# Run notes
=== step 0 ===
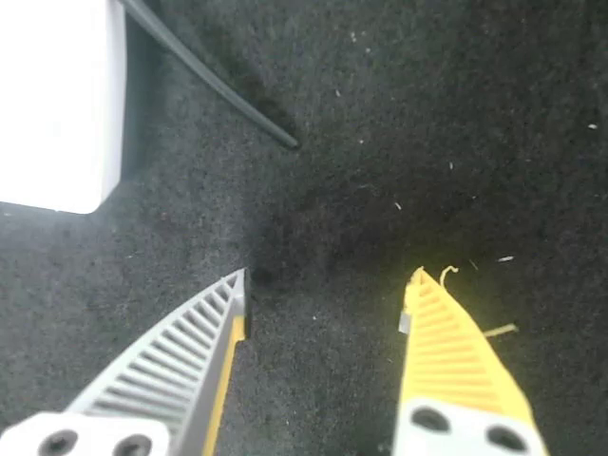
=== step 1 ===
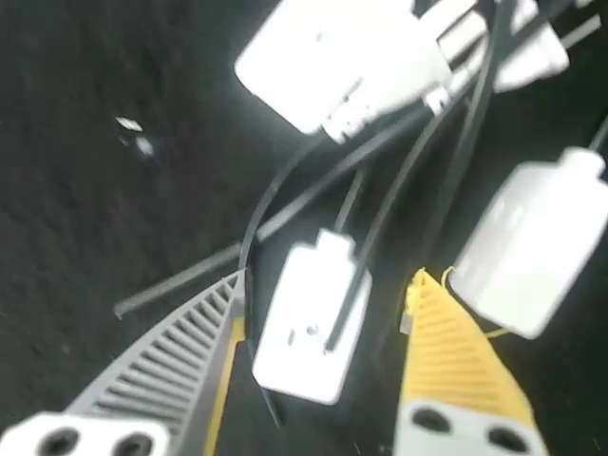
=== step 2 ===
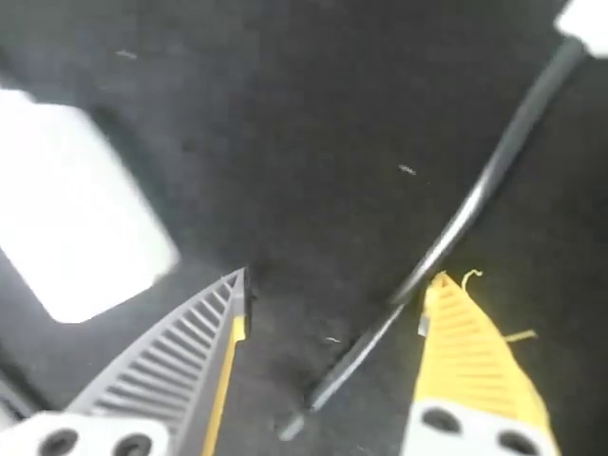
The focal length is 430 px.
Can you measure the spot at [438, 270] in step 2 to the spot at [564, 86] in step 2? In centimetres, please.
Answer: 5.5 centimeters
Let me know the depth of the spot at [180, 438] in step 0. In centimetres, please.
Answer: 6.6 centimeters
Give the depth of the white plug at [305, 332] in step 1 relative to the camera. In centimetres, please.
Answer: 13.6 centimeters
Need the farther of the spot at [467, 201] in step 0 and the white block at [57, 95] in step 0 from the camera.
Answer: the spot at [467, 201] in step 0
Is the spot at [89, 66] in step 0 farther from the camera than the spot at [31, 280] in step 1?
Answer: no
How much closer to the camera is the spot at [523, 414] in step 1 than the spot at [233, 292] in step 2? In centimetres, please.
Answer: 3.1 centimeters
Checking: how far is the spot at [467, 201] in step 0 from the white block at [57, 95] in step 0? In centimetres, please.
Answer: 10.7 centimeters
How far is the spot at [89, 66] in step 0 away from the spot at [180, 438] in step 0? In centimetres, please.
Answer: 7.6 centimeters
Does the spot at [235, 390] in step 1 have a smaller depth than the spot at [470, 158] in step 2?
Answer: no
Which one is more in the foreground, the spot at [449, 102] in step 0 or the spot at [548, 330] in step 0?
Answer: the spot at [449, 102] in step 0
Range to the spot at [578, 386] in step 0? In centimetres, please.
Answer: 14.7 centimeters
